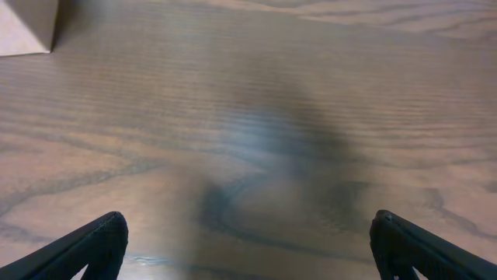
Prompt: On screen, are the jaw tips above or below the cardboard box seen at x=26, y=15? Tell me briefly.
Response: In the picture, the jaw tips are below the cardboard box seen at x=26, y=15.

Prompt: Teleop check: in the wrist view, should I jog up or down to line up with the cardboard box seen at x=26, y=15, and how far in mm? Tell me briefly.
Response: 78 mm up relative to the gripper axis.

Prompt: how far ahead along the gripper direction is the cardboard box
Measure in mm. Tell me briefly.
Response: 150 mm ahead.

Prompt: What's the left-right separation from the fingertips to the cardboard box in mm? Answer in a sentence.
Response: It comes to 176 mm left.

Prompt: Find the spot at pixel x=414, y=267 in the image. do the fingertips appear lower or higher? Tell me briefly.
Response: The fingertips are higher in the image.

